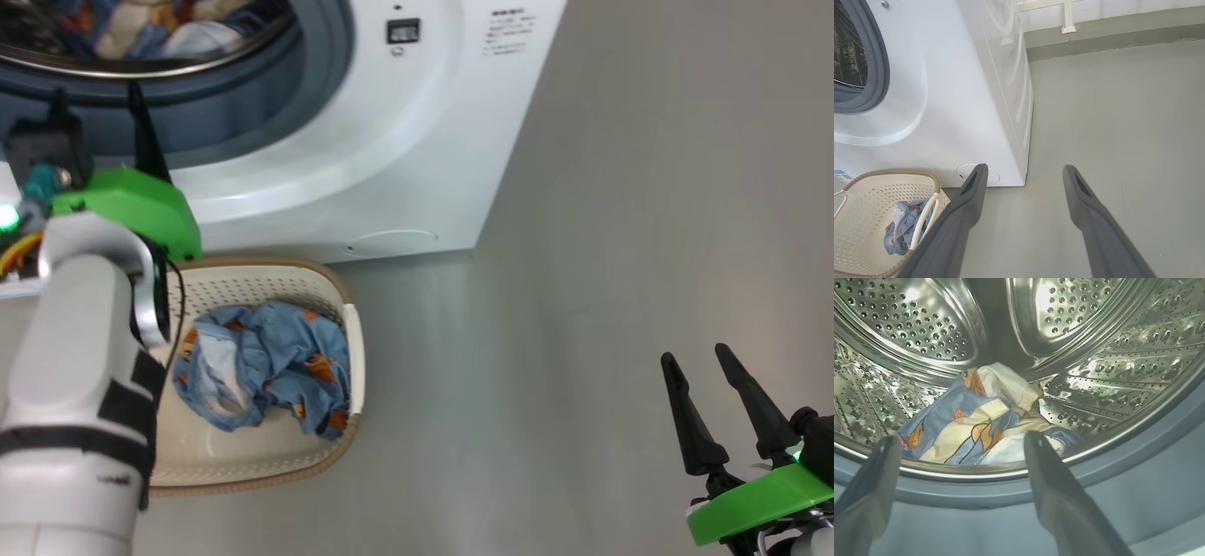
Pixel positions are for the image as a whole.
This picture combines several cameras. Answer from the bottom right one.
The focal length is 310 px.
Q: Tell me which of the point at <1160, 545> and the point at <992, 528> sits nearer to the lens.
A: point at <1160, 545>
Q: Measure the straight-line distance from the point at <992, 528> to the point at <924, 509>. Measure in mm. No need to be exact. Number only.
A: 50
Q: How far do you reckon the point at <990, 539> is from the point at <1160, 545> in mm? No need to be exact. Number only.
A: 99
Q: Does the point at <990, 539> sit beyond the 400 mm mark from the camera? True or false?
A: False.
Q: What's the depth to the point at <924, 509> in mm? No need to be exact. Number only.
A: 223
